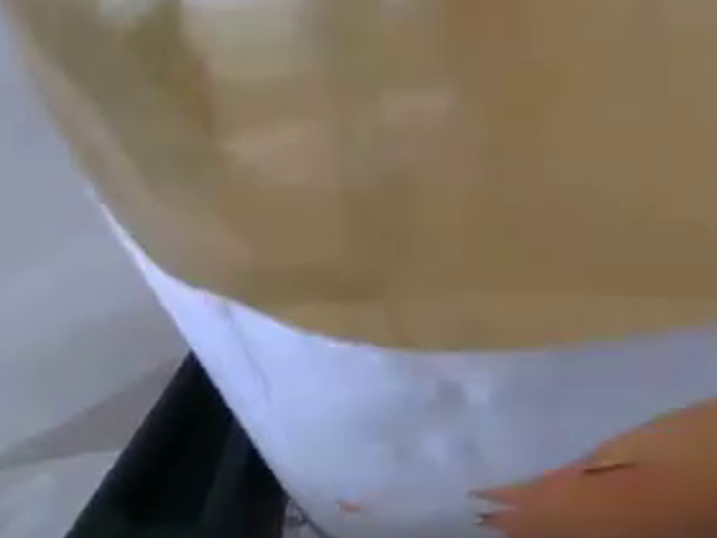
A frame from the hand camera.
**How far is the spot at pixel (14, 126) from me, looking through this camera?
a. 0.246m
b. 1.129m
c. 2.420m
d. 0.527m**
a. 0.246m

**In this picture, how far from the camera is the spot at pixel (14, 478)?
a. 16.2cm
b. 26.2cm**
a. 16.2cm

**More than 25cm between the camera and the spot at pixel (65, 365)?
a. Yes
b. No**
b. No

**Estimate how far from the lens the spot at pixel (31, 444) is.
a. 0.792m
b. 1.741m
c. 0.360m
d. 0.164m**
d. 0.164m

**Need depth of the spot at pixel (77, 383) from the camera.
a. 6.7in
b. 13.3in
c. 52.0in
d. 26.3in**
a. 6.7in

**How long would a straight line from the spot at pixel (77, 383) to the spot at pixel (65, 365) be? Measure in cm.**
0.6cm

